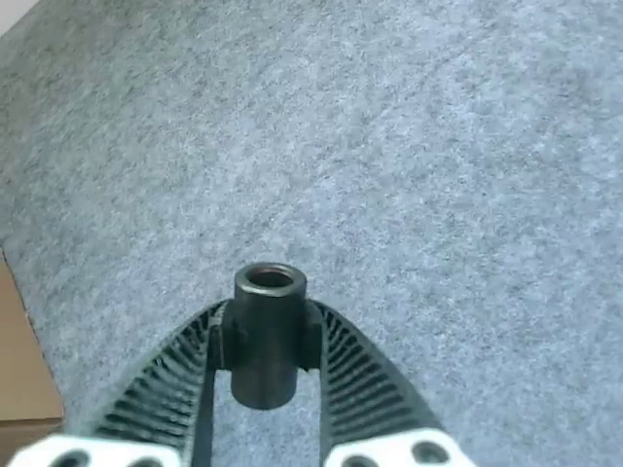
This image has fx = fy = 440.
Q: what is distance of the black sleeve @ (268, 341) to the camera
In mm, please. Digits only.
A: 114
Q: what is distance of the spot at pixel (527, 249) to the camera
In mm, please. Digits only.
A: 167
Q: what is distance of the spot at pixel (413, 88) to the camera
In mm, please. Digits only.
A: 207
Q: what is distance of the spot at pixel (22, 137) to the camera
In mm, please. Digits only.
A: 297
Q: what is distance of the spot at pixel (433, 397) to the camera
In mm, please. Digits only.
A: 162
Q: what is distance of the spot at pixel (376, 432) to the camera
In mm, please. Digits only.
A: 81
